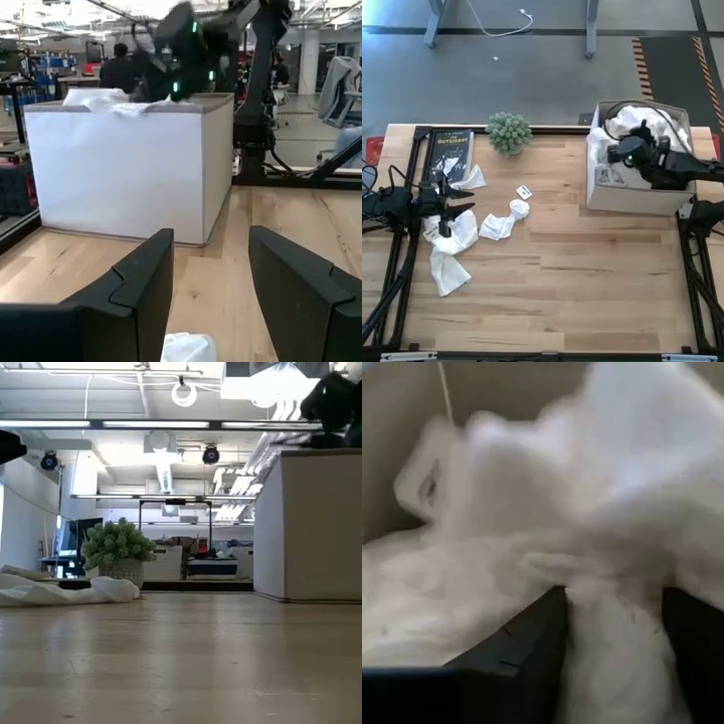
1. how much sideways and how much vertical for the gripper to target the bunched white garment at pixel 601,563
Answer in a sentence.
To center the bunched white garment at pixel 601,563 on the tool axis, the gripper moves 0.6 centimetres to the left and 1.7 centimetres up.
